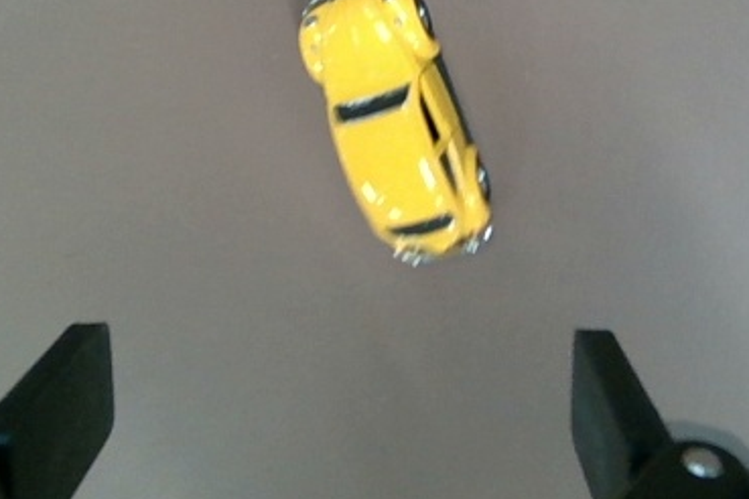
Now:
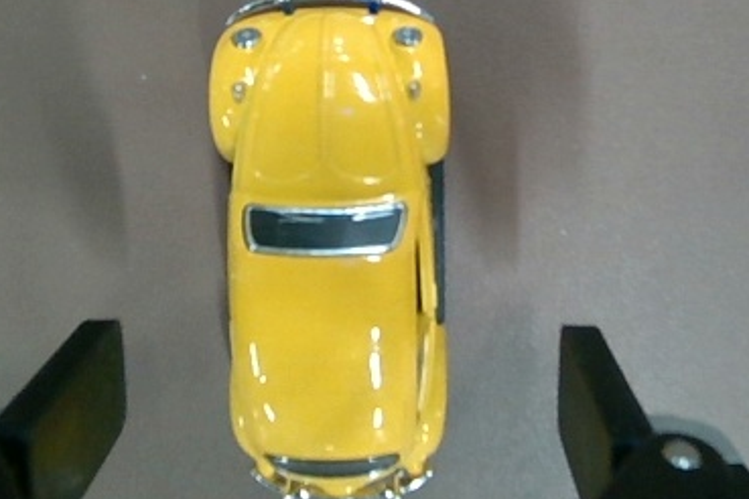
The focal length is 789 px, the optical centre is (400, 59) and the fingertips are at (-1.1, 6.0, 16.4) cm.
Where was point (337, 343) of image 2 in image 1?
[398, 161]
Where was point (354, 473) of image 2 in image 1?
[439, 228]
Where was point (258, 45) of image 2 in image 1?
[318, 23]
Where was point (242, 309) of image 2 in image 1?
[348, 155]
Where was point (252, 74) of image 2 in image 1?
[318, 38]
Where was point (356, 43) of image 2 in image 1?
[364, 7]
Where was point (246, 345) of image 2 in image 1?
[356, 173]
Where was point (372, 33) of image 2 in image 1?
out of view
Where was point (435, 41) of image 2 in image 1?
out of view
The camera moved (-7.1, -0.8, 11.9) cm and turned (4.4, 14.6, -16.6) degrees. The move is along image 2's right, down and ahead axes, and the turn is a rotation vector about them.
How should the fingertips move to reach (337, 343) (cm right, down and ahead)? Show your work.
Same point in image 1: (398, 161)
Lens distortion: small
Corrected for the turn = (398, 161) rotated by (-4.4, -14.6, 16.6) degrees = (153, 193)
Shift in x = 153 - 337 = -184 px
Pixels from centre = 153 - 400 = -247 px
Depth = (focal length × move right - pixels from centre × move ahead) / shift = (789 × (-7.1) - (-247) × 11.9) / (-184) = (-5601.9 - (-2939.3)) / (-184) = -2662.6 / (-184) = 14.5 cm
Right of the camera = (x - centre x) × depth / focal length = (337 - 400) × 14.5 / 789 = -1.2 cm
Down from the camera = (y - centre y) × depth / focal length = (343 - 59) × 14.5 / 789 = 5.2 cm
Offset = (right, down, depth) - fingertips = (-1.2, 5.2, 14.5) - (-1.1, 6.0, 16.4) = (-0.1, -0.8, -1.9) cm
If I closed now, would that point be between the fingertips? yes
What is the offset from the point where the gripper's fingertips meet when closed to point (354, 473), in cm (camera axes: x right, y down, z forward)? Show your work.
Same point in image 1: (439, 228)
Lens distortion: small
Corrected for the turn = (439, 228) rotated by (-4.4, -14.6, 16.6) degrees = (175, 272)
Shift in y = 272 - 473 = -201 px
Pixels from centre = 272 - 59 = 213 px
Depth = (focal length × move down - pixels from centre × move ahead) / shift = (789 × (-0.8) - 213 × 11.9) / (-201) = (-631.2 - 2534.7) / (-201) = -3165.9 / (-201) = 15.8 cm
Right of the camera = (x - centre x) × depth / focal length = (354 - 400) × 15.8 / 789 = -0.9 cm
Down from the camera = (y - centre y) × depth / focal length = (473 - 59) × 15.8 / 789 = 8.3 cm
Offset = (right, down, depth) - fingertips = (-0.9, 8.3, 15.8) - (-1.1, 6.0, 16.4) = (0.2, 2.3, -0.6) cm
If I closed now, would that point be between the fingertips? no
